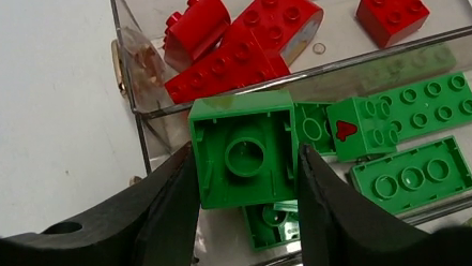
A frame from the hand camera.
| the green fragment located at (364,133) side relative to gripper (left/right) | Right. |
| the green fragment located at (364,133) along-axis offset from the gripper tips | 1.8 inches. |
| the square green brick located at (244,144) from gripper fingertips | 0.7 inches. |
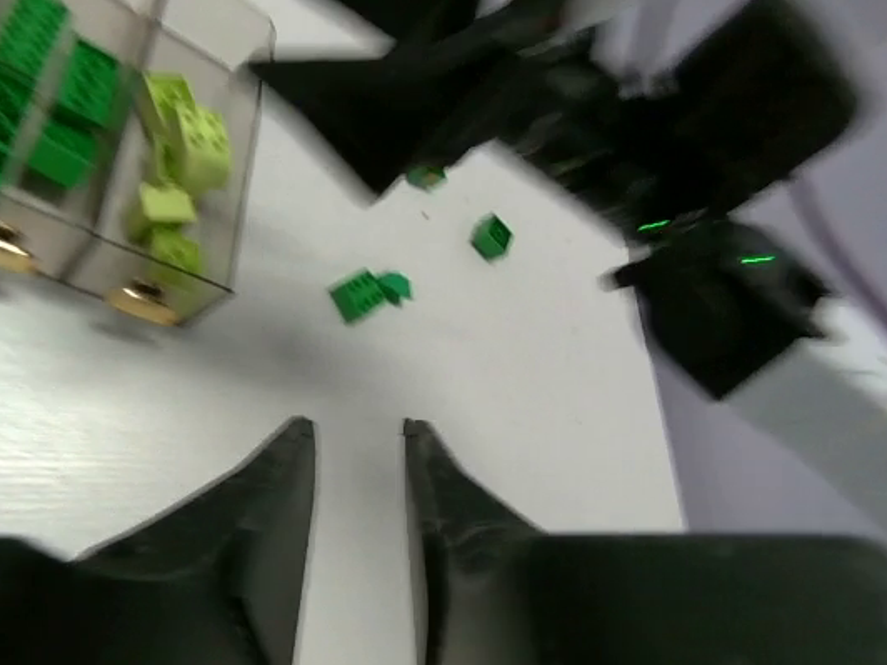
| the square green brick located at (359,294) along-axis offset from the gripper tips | 11.0 inches. |
